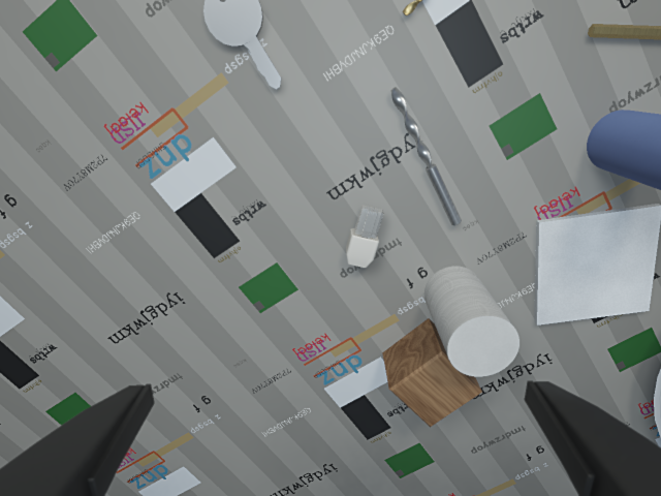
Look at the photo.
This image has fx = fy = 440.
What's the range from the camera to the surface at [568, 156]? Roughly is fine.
23 cm

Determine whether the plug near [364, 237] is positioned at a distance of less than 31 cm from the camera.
yes

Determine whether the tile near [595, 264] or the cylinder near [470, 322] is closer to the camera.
the cylinder

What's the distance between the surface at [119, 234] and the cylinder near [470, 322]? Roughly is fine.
19 cm

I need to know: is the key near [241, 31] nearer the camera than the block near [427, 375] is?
yes

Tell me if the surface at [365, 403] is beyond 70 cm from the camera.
no

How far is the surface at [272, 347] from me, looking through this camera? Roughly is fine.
28 cm

